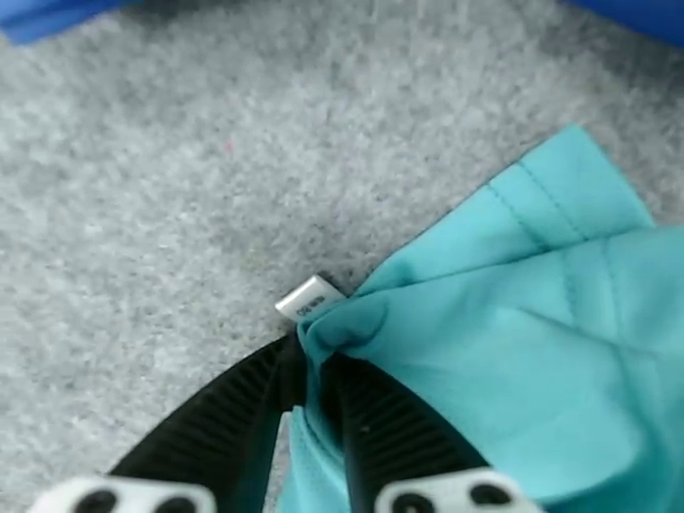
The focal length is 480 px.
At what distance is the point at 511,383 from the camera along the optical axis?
0.110 meters

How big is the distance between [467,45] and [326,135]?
2.9 cm

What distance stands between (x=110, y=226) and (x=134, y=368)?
0.131 ft

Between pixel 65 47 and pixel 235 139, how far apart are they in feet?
0.109

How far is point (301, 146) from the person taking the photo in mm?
95

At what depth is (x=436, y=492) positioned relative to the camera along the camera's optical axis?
72 millimetres

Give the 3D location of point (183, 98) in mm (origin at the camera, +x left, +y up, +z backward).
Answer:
(27, 28, -91)

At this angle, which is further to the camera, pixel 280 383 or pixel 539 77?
pixel 280 383

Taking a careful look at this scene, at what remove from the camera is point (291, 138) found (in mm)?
94

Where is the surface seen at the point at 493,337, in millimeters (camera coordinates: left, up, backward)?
(-35, -19, -106)

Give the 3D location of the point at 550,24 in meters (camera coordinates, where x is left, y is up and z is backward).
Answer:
(-0.038, 0.039, -0.084)

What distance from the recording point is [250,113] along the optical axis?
9.2cm

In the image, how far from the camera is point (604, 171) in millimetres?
94

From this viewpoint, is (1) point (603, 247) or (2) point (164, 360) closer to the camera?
(1) point (603, 247)

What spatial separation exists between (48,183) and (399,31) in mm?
75

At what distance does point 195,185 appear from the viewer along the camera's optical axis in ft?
0.325

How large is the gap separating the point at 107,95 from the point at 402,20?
2.18 inches

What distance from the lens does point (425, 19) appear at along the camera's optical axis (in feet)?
0.274

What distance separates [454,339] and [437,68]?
5.6 centimetres

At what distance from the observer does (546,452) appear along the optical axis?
4.62 inches
